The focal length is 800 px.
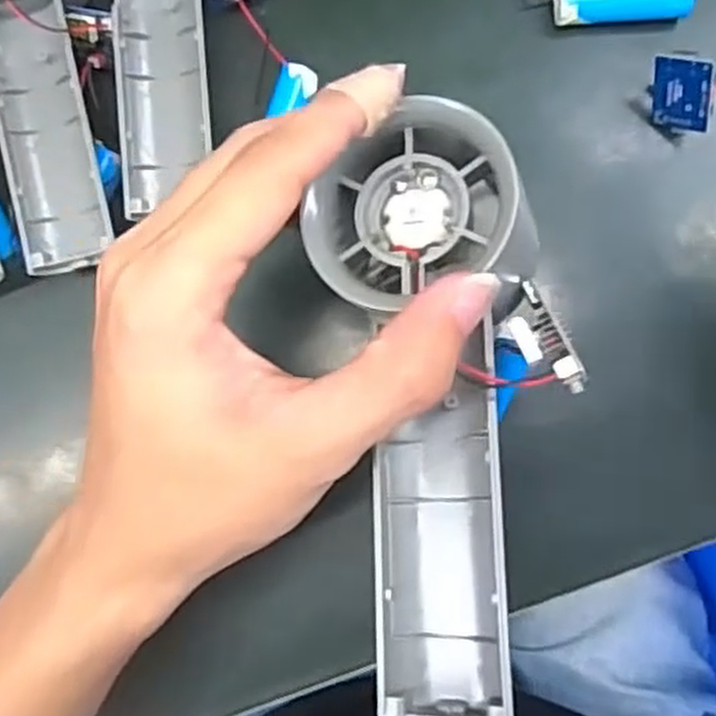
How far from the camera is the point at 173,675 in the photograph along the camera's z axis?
0.324 meters

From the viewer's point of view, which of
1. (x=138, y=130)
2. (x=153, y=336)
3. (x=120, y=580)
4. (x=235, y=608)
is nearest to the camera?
(x=153, y=336)

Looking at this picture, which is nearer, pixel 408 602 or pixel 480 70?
pixel 408 602

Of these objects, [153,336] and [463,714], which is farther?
[463,714]

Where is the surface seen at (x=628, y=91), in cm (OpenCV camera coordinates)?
(10.9, -10.8, 32.0)

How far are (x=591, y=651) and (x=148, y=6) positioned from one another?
1.248ft

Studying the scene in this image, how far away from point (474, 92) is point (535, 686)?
0.308 metres

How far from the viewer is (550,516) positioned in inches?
12.57

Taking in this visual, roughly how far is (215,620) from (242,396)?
177 mm

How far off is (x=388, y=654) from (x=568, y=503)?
13.0cm

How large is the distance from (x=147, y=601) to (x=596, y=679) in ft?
1.008

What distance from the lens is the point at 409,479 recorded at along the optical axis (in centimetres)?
22.4

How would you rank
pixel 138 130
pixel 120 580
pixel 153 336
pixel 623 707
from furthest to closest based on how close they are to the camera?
pixel 623 707 → pixel 138 130 → pixel 120 580 → pixel 153 336

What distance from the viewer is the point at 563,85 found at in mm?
320

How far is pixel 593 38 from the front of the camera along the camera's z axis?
315 mm

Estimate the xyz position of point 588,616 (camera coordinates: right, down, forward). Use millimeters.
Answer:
(122, 136, 440)

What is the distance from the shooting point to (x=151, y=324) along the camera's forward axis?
0.593 ft

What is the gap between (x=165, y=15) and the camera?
0.300m

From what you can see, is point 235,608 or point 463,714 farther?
point 235,608

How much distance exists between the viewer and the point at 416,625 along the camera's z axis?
21.7cm

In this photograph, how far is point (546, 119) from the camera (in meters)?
0.324

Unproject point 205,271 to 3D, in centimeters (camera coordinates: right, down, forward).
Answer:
(-3.5, -2.0, 18.1)

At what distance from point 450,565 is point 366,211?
0.098 m
